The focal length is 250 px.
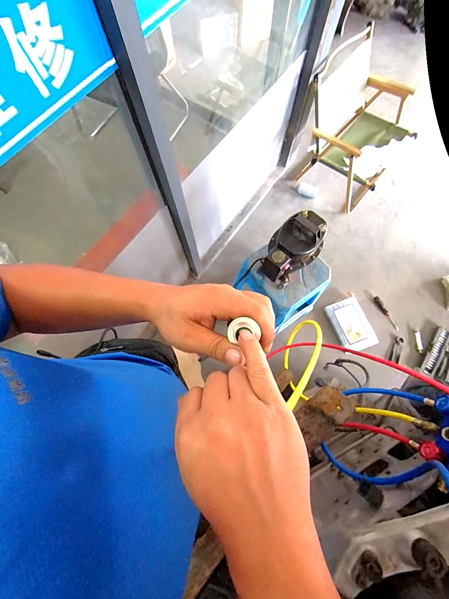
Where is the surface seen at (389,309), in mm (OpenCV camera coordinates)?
(968, 59, 1447)

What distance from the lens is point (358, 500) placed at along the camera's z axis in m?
0.474

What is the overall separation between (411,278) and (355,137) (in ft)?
3.011

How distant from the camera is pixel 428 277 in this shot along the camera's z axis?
1.456 meters

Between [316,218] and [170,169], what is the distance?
490mm

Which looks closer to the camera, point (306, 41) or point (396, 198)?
point (306, 41)

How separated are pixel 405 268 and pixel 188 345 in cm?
170.8

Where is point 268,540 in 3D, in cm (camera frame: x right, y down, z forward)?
(2.4, 13.4, 13.7)

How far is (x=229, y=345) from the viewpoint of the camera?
211 millimetres

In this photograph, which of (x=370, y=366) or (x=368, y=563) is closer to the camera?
(x=368, y=563)

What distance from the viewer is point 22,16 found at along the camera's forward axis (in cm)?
32.5

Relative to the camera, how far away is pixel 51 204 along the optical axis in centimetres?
161.8

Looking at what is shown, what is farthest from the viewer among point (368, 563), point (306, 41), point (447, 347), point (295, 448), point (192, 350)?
point (447, 347)

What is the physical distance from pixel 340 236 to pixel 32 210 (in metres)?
2.005

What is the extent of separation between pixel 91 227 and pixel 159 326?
1.847m

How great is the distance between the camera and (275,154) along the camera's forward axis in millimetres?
1526

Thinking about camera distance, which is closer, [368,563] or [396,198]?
[368,563]

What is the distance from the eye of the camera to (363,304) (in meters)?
1.467

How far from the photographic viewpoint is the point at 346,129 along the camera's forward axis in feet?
5.299

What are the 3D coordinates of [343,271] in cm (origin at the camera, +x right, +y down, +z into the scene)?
(72.8, -17.3, 151.1)

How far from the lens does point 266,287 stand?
3.070ft

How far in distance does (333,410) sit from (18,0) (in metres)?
0.813

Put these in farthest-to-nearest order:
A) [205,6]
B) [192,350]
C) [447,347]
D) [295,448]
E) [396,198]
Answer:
[205,6], [396,198], [447,347], [192,350], [295,448]
